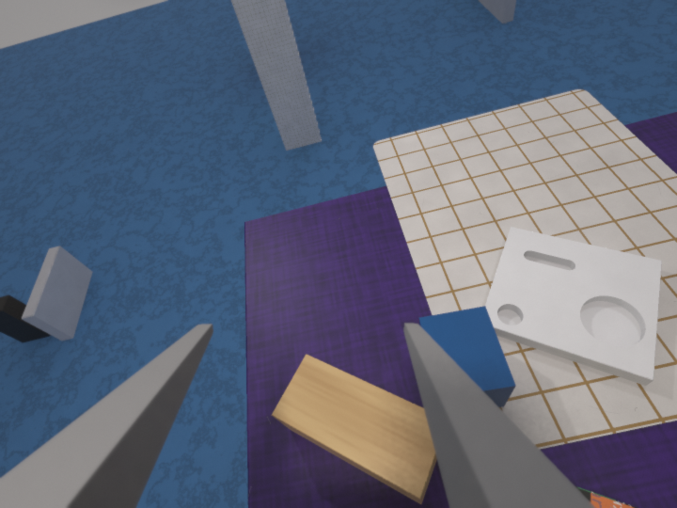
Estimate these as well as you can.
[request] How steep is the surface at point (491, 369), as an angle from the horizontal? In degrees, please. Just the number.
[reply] 0
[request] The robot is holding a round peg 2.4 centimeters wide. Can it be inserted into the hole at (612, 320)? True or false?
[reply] True
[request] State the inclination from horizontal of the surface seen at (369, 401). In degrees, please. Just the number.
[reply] 0
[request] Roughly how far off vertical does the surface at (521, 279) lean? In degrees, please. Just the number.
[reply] 90
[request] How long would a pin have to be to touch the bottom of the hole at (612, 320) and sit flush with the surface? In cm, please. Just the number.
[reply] 0.9
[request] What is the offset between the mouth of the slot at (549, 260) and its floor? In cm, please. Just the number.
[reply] 0.9
